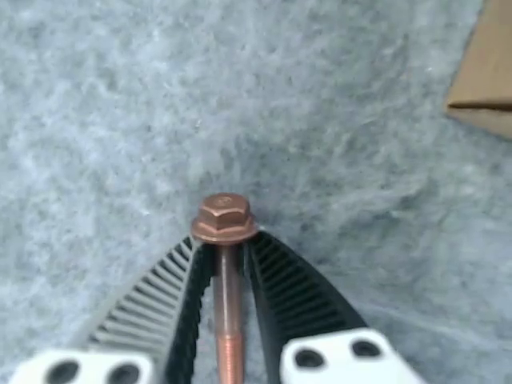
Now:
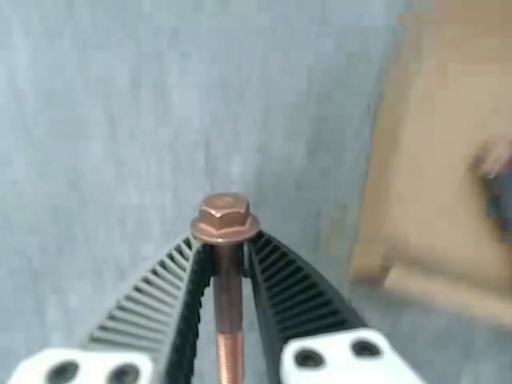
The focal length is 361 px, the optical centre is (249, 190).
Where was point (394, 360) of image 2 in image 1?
on the gripper
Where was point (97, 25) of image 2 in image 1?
out of view
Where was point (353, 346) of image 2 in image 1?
on the gripper
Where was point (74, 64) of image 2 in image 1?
out of view
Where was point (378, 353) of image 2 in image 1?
on the gripper
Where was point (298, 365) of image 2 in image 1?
on the gripper
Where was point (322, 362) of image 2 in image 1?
on the gripper
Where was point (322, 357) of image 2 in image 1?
on the gripper
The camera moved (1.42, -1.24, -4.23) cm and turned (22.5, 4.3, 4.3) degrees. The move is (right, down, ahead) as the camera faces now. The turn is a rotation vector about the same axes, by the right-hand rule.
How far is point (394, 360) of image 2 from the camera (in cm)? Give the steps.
Match in image 1: it moves with the camera, so can't triangulate
Depth by eye ≈ 6.9 cm
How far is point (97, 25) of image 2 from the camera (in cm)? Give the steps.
Match in image 1: out of view, so can't triangulate
Depth by eye ≈ 19.1 cm
